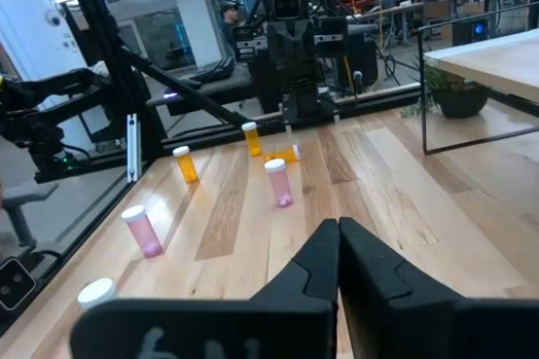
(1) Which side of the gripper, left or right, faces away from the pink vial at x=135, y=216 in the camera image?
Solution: right
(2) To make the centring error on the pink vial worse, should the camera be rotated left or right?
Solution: right
